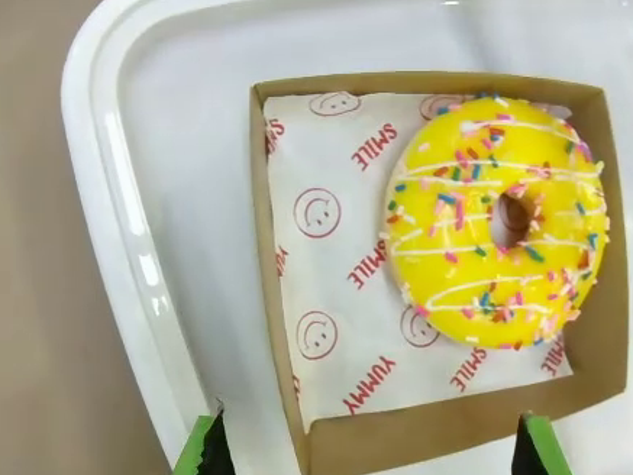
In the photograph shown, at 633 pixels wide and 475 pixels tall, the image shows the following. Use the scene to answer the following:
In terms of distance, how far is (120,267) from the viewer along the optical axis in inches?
6.10

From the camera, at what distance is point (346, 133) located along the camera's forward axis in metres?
0.190

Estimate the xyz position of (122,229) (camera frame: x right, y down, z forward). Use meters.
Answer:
(-0.060, -0.003, 0.156)

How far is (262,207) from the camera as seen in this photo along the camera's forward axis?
173mm

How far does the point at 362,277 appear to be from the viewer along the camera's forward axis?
19.2 cm

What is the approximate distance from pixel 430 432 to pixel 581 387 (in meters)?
0.073

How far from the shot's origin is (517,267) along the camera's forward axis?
17.3 centimetres

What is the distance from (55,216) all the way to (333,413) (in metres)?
0.126

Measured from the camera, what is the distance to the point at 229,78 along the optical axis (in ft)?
0.581

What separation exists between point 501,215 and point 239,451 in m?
0.130

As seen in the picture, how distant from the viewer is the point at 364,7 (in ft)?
0.611

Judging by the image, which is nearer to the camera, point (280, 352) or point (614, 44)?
point (280, 352)

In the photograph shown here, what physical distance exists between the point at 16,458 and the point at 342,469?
0.127m

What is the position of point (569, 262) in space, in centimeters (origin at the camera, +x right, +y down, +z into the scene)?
(9.2, 0.8, 17.6)

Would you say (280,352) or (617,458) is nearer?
(280,352)

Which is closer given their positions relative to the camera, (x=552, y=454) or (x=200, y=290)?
(x=552, y=454)

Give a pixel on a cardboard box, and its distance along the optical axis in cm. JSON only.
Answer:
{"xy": [332, 445], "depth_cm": 17.4}

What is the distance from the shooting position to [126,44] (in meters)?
0.156
